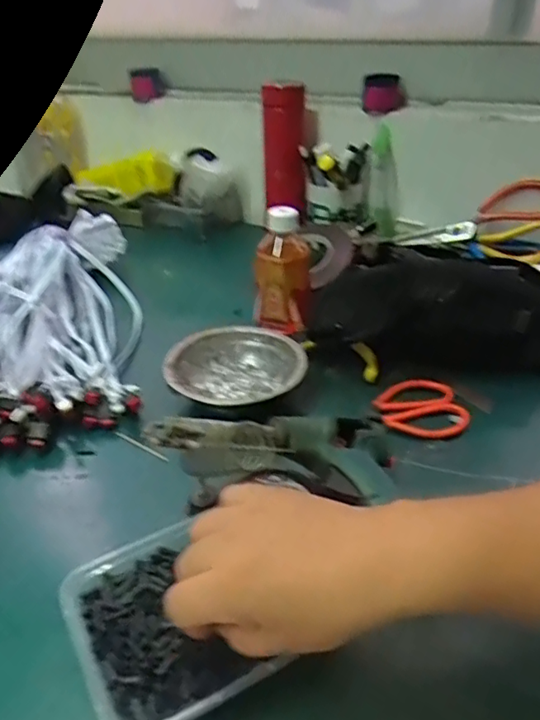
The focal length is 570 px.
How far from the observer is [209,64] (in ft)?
2.60

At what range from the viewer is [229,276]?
0.86 m

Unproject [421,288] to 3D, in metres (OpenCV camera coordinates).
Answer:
(0.151, -0.071, 0.573)

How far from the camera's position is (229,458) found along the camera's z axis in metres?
0.39

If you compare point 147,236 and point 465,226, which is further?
point 147,236

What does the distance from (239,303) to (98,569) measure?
57.2 centimetres

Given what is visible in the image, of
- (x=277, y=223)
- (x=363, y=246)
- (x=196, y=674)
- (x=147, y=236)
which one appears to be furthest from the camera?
(x=147, y=236)

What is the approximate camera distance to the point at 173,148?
900mm

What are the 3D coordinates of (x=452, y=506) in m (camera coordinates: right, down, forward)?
(0.089, 0.071, 0.280)

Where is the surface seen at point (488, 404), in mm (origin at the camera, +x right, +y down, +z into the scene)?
(196, 40, 516)

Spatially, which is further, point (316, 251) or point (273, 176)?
point (273, 176)

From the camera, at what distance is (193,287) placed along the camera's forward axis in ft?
2.95

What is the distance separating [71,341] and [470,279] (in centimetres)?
40.1

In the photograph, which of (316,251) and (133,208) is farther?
(133,208)

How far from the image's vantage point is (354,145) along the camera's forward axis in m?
0.76

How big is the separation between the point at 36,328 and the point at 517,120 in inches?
21.72

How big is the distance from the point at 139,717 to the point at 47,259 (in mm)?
493

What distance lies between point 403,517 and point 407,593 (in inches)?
1.34

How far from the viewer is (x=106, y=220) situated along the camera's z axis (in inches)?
29.69

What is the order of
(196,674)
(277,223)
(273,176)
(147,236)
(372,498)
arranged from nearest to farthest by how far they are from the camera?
(196,674) → (372,498) → (277,223) → (273,176) → (147,236)

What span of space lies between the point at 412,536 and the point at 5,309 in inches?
19.06

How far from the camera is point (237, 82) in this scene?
77.5cm

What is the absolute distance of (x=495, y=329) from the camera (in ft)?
1.85
